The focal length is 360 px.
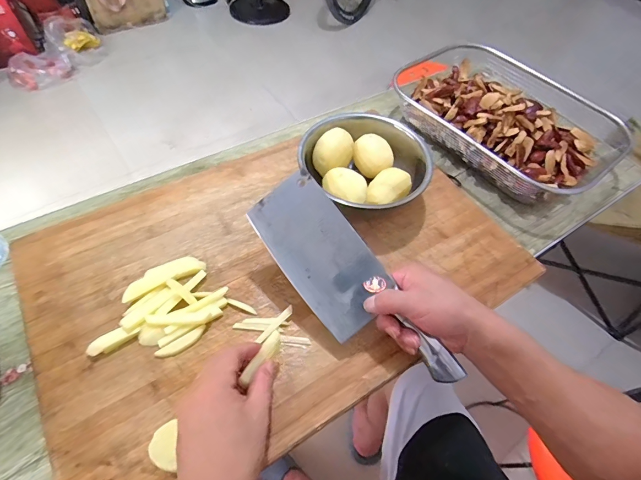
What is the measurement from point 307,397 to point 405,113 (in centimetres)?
52.8

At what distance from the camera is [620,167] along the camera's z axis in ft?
2.12

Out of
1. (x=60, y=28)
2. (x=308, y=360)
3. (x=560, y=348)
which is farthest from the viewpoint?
(x=60, y=28)

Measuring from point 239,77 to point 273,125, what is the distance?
283 mm

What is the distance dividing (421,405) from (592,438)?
316 mm

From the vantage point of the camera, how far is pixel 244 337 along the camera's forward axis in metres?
0.41

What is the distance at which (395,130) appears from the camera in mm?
543

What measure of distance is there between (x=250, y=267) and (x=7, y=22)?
2.23m

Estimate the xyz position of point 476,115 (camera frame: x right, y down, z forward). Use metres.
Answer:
(0.264, -0.210, 0.611)

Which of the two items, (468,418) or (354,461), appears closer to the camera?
(468,418)

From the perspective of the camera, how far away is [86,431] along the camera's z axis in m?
0.35

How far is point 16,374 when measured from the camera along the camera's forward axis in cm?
40.1

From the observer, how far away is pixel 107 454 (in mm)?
343

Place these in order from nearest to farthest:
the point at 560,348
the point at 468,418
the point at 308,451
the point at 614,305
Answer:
1. the point at 468,418
2. the point at 308,451
3. the point at 614,305
4. the point at 560,348

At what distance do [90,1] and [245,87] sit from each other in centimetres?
109.8

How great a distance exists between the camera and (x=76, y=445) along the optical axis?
13.66 inches

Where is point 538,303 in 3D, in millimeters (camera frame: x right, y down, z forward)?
(803, 235, 1332)

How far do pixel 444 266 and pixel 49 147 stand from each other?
1954 millimetres

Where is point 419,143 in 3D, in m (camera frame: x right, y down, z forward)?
(0.145, -0.140, 0.528)

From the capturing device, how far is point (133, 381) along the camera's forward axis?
1.252ft

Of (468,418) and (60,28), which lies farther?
(60,28)

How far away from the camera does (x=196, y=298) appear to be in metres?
0.43

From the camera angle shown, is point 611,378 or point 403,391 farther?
point 611,378
